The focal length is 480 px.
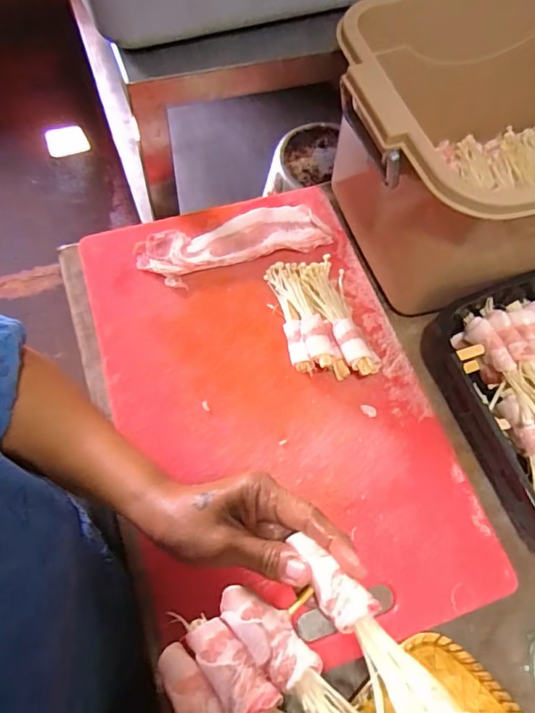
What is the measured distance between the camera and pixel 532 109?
1.818ft

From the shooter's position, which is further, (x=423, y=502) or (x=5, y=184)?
(x=5, y=184)

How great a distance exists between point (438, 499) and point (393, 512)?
0.04 m

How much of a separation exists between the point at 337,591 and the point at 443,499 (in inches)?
7.13

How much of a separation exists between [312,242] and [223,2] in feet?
0.73

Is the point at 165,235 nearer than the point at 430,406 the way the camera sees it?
No

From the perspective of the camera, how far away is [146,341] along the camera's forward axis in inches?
17.80

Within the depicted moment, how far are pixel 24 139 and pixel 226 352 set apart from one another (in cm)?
144.4

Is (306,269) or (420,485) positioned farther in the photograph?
(306,269)

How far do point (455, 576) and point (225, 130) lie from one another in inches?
35.88

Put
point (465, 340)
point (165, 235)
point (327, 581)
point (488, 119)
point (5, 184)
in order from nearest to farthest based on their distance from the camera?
point (327, 581), point (465, 340), point (165, 235), point (488, 119), point (5, 184)

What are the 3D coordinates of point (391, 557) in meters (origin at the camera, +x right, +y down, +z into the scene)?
(0.100, 0.162, 0.383)

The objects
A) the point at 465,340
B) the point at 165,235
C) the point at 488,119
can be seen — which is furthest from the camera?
the point at 488,119

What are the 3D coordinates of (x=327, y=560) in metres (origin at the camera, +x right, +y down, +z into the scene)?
(0.033, 0.113, 0.264)

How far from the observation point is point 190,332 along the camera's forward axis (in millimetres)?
457

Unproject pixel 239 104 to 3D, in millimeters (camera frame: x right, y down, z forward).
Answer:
(-57, -508, 960)

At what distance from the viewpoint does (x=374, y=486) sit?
40.4cm

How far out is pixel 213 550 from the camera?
0.900 feet

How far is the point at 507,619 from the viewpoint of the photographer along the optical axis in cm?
37.4

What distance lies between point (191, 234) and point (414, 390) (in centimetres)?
27.6

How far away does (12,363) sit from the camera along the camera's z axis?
0.34 meters

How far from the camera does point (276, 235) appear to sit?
0.50m

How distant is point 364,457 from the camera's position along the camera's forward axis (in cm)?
41.4
